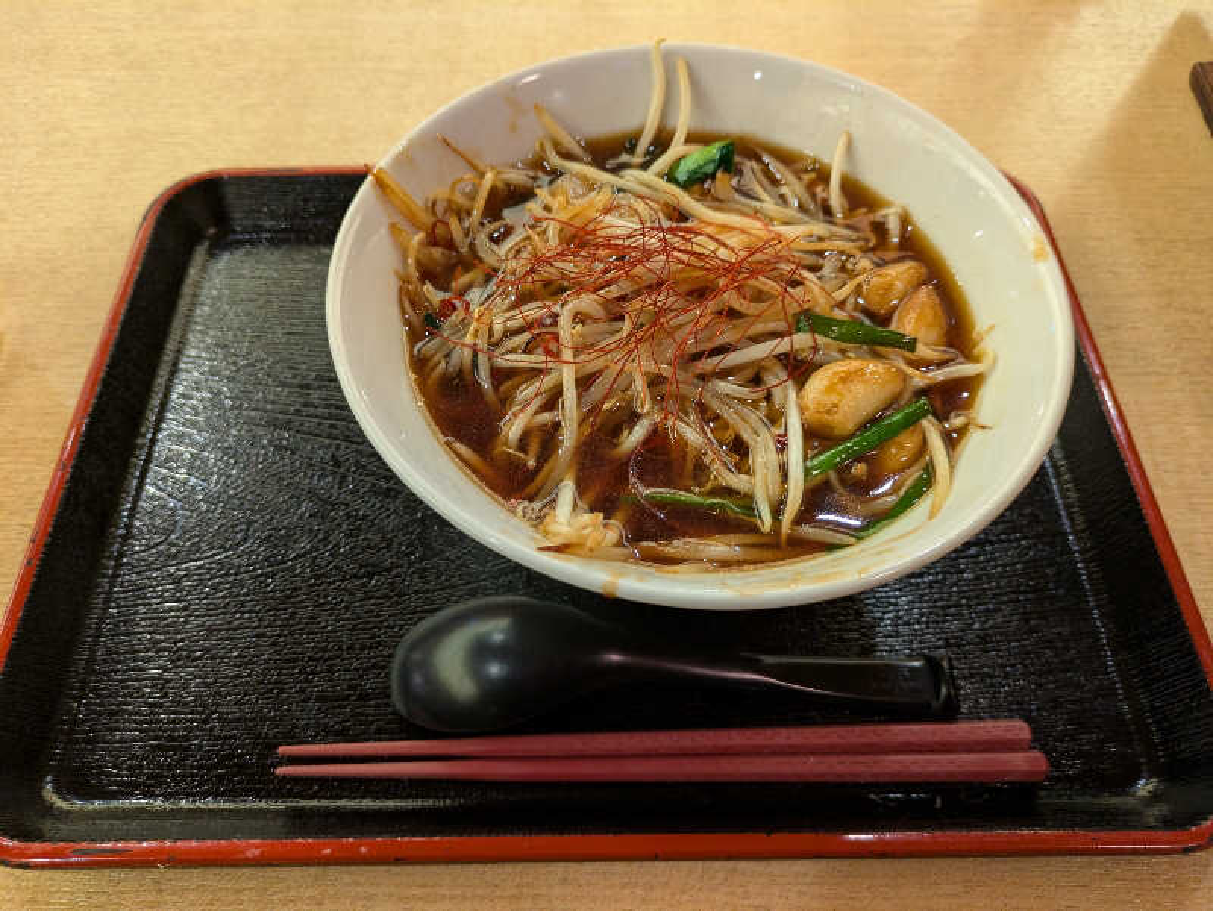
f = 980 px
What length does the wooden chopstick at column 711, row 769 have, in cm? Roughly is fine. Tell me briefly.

around 21cm

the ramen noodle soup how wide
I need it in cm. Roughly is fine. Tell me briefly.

Approximately 18cm.

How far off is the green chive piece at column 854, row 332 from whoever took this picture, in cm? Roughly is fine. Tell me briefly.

30cm, roughly.

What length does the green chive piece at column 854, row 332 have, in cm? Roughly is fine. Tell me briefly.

Looks like 4cm.

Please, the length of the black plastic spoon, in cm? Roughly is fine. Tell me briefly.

Approximately 15cm.

